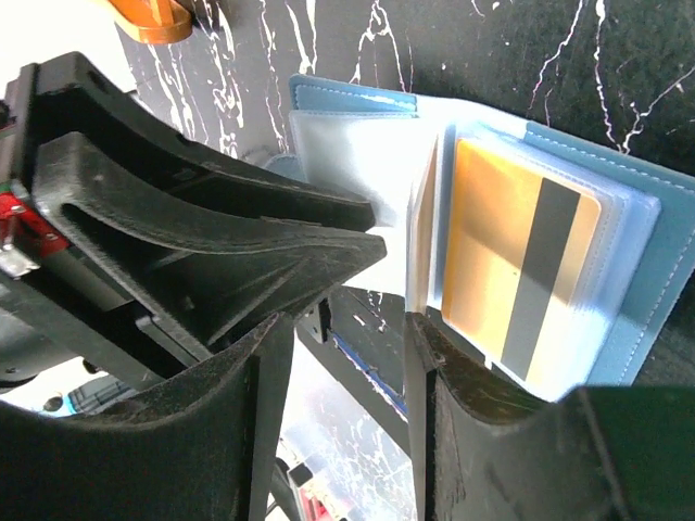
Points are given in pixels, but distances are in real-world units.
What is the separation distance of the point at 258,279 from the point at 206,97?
251 millimetres

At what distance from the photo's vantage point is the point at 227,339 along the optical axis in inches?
7.00

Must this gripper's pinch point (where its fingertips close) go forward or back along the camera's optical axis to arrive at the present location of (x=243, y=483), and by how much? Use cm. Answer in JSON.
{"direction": "back", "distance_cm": 5.8}

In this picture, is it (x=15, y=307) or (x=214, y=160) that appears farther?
(x=214, y=160)

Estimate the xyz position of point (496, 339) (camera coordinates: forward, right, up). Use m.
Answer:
(0.190, 0.061, -0.032)

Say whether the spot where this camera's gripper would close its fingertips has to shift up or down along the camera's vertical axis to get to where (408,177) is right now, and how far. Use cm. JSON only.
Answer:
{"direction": "up", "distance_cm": 5.2}

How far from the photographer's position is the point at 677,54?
10.6 centimetres

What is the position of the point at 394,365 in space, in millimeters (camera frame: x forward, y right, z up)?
(310, 32, -69)

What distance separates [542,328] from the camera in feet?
0.54

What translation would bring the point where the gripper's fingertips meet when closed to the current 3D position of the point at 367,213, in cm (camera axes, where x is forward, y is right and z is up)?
(5.1, 1.0, 3.9)

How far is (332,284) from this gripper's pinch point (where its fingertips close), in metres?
0.04

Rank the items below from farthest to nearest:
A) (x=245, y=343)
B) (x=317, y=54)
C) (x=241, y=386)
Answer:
(x=317, y=54) > (x=245, y=343) > (x=241, y=386)

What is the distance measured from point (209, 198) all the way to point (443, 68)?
9.5 cm

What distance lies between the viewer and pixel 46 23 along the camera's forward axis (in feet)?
1.66

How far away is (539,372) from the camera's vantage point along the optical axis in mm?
177

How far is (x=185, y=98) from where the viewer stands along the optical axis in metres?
0.42

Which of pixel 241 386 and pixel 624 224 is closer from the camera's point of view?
pixel 241 386

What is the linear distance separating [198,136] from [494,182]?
0.35 m

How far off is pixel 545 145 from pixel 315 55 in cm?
13.1

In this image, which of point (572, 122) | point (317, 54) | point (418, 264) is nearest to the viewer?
point (572, 122)

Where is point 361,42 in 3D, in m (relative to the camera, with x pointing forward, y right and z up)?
(0.196, 0.006, 0.091)

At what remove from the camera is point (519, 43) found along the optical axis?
138mm

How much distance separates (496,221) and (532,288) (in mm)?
26

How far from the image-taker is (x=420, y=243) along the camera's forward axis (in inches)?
7.13

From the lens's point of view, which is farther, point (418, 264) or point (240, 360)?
point (418, 264)

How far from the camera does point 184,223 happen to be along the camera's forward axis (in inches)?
5.39

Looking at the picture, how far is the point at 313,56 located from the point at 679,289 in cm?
18.4
